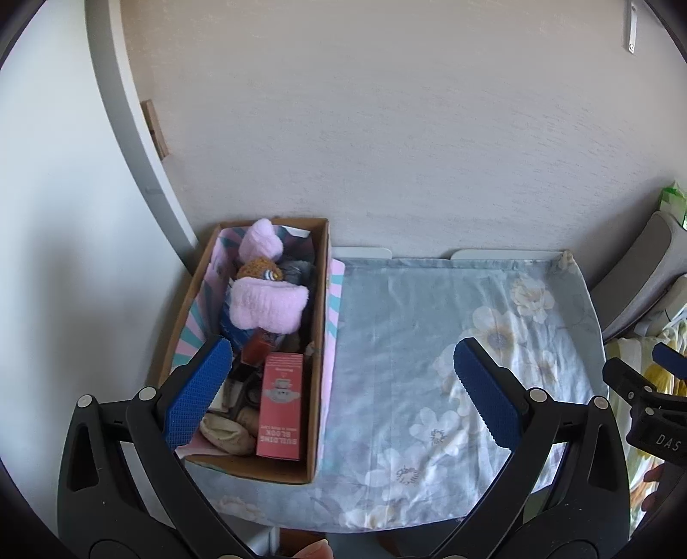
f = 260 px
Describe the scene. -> A table with a pale blue floral cover stands against a plain light wall. On its left side is an open cardboard box holding fuzzy pink items, a red carton and other mixed things. Black gripper jaws with blue pads reach in from the bottom of the view.
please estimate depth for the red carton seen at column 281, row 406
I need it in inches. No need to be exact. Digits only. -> 9
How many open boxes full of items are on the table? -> There is one open box full of items on the table.
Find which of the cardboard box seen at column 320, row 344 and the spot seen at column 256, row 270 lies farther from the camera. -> spot seen at column 256, row 270
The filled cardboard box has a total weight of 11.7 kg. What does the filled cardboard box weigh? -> The filled cardboard box weighs 11.7 kg.
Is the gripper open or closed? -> It is open.
